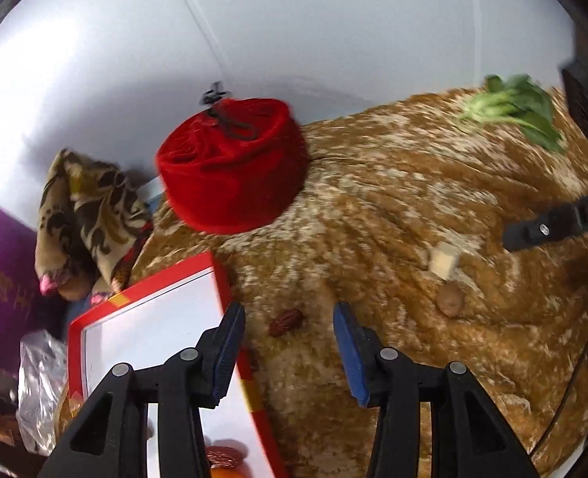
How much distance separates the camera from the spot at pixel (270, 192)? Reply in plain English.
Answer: 21.8 centimeters, roughly.
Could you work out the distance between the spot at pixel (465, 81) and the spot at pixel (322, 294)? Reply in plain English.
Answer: Best guess: 41.7 centimeters.
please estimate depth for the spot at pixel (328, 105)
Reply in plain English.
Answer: About 31.8 centimeters from the camera.
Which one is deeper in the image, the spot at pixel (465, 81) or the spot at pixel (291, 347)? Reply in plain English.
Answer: It would be the spot at pixel (465, 81).
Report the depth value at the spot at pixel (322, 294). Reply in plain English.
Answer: Maybe 18.8 centimeters.
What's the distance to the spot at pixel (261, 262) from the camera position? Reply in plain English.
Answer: About 22.0 centimeters.
